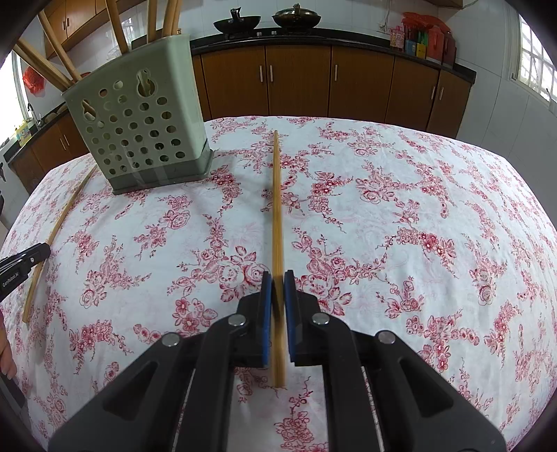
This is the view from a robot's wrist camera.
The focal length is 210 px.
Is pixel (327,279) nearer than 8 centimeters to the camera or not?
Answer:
no
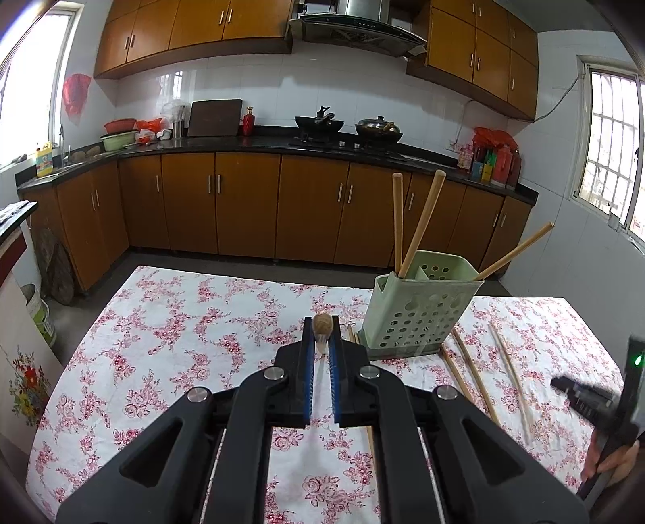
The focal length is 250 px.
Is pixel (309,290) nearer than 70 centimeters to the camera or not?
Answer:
yes
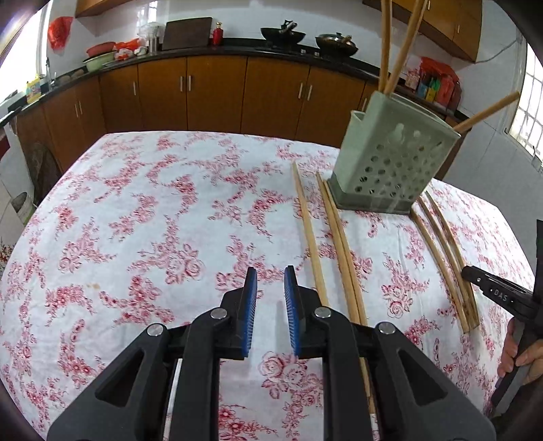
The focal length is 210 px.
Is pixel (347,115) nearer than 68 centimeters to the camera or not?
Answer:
no
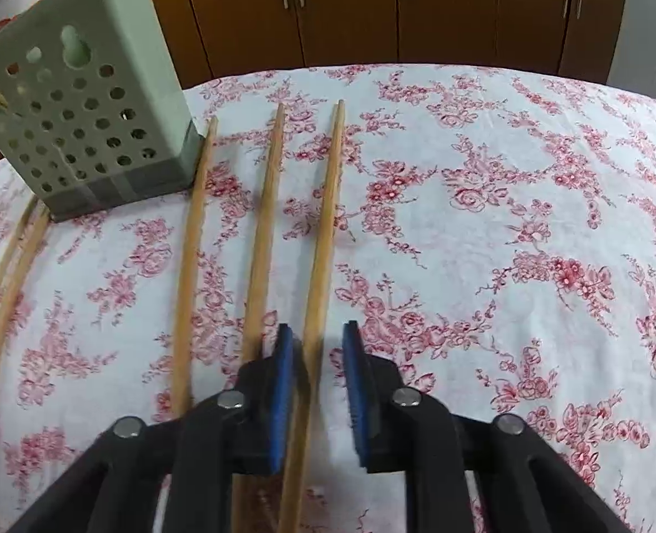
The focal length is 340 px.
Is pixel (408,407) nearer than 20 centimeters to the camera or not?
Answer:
yes
